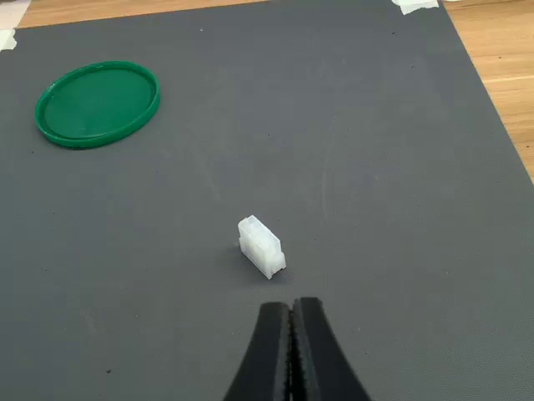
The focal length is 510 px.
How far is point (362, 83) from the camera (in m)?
0.344
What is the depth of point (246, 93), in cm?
35.1
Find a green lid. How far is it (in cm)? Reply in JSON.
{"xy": [98, 102], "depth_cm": 35.6}
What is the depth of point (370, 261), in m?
0.257
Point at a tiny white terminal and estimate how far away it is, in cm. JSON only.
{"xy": [260, 246], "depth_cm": 25.1}
